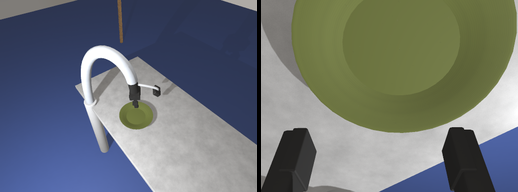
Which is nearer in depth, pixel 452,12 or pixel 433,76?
Pixel 452,12

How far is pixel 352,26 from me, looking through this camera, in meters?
0.22 meters

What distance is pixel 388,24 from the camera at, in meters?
0.22 meters

